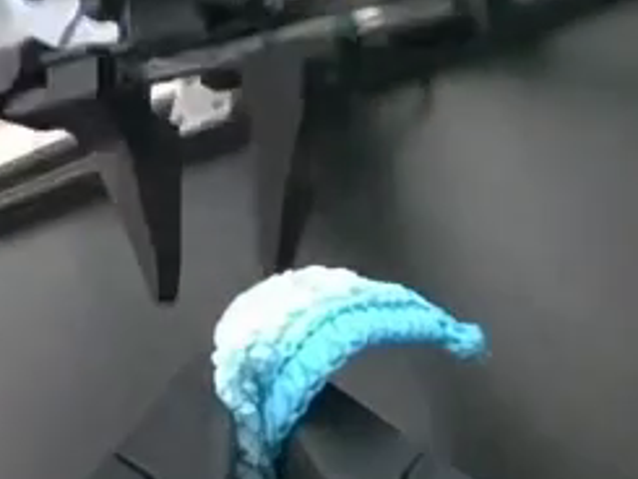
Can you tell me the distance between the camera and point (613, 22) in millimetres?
539

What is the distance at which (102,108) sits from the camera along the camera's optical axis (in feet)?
0.908

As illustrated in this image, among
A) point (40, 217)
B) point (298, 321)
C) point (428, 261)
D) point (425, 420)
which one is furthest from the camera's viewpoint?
point (40, 217)

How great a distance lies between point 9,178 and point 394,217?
380 millimetres

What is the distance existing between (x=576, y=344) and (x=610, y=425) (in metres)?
0.042

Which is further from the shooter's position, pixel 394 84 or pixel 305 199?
pixel 394 84

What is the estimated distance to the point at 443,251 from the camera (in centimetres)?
44.3

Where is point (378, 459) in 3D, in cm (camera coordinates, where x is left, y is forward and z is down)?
(-0.5, 7.5, 1.9)

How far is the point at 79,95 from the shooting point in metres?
0.277

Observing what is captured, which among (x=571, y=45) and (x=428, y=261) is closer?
(x=428, y=261)

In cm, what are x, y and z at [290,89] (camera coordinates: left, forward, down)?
(1.0, 25.9, -4.6)

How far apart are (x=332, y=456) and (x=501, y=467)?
0.921 ft

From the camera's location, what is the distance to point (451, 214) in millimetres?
462

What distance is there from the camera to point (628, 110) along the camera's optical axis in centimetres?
47.1

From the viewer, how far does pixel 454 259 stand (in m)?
0.437

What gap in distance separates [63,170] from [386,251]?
0.327m

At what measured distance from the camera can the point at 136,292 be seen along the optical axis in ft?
1.706

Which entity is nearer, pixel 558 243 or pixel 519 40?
pixel 558 243

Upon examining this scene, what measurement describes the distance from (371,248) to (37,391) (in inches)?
8.39

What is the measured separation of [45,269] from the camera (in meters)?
0.585

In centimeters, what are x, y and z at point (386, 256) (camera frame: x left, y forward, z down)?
(-3.3, 45.8, 0.9)

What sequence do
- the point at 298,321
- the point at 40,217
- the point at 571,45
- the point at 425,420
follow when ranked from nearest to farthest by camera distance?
the point at 298,321 → the point at 425,420 → the point at 571,45 → the point at 40,217

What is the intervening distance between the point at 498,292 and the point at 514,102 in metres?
0.152
